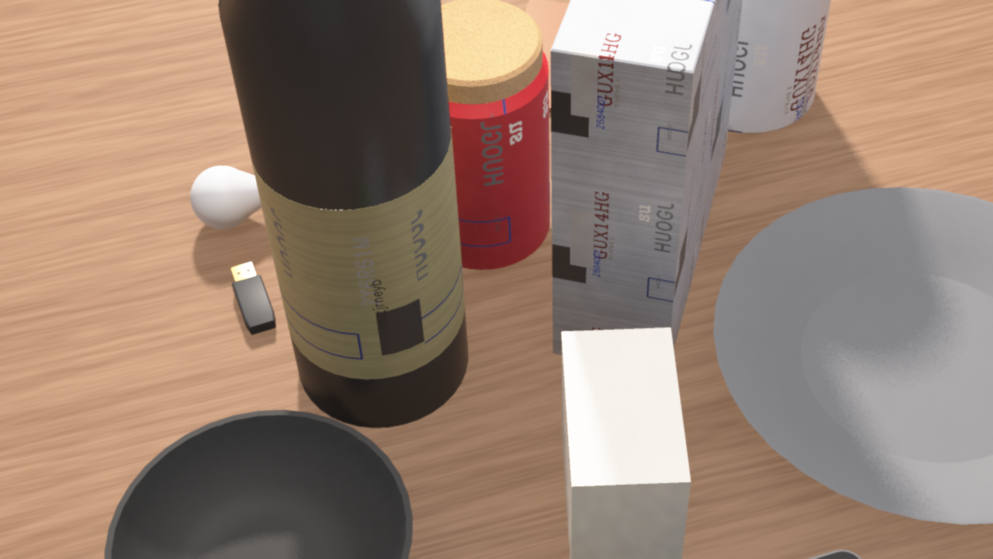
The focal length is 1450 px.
Identify the one closer to the camera: the plug at pixel (253, 299) or the block at pixel (623, 445).
Going with the block.

How far are the box at pixel (635, 156) and the block at pixel (623, 445) from each other?
Roughly 12.4cm in a straight line.

Which of these is closer to the viewer: the surface at (778, 26) or the surface at (352, 251)?
The surface at (352, 251) is closer.

The surface at (219, 302) is it farther from camera than the box at pixel (635, 156)?
Yes.

The jar at pixel (498, 130): less than 100cm from camera?
Yes.

depth from camera for the surface at (422, 322)
That's 67.2cm.

Compute the depth of the surface at (873, 384) in camera coordinates.
Roughly 72.2cm from the viewpoint.

